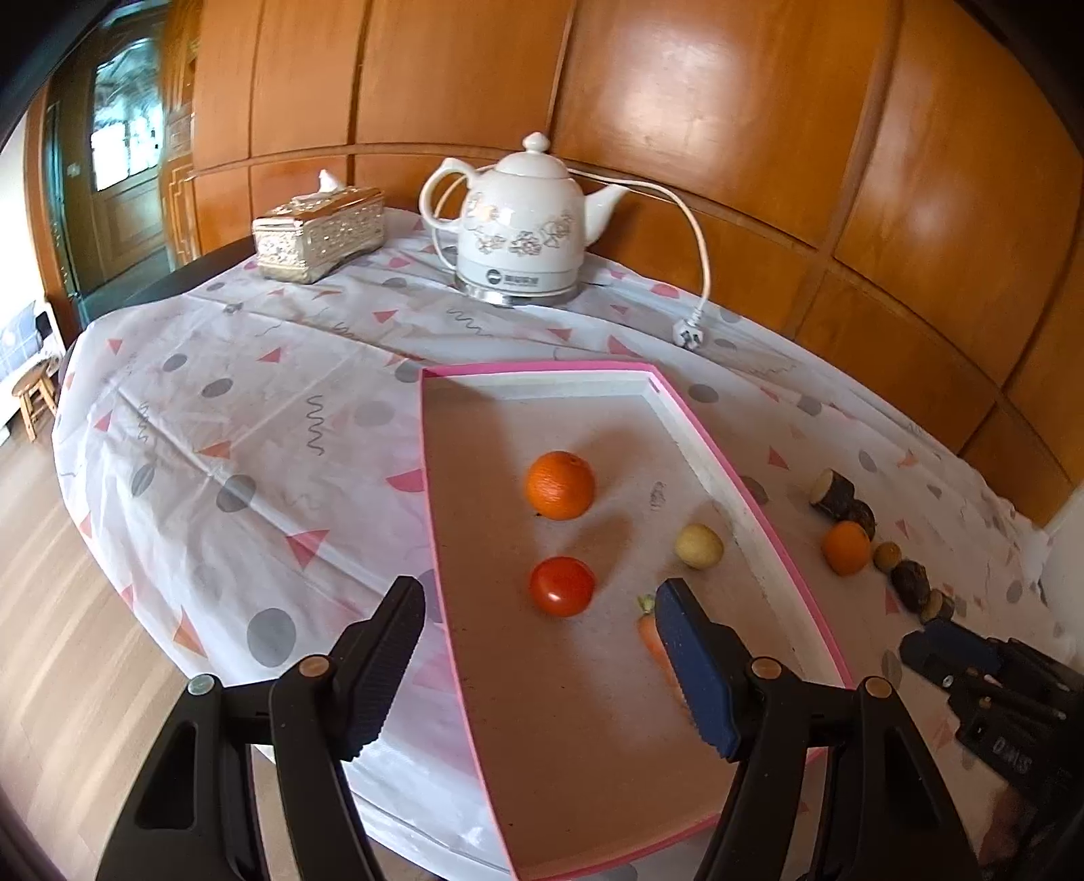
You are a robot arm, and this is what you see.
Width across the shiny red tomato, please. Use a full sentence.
The true width of the shiny red tomato is 3.1 cm.
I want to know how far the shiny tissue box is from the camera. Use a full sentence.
Along the camera's viewing axis, the shiny tissue box is 40.0 cm out.
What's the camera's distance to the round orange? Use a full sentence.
The round orange lies at roughly 21.2 cm from the camera.
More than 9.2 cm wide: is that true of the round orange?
no
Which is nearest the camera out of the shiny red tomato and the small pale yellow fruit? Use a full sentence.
Depth-wise, of the shiny red tomato and the small pale yellow fruit, the nearer is the shiny red tomato.
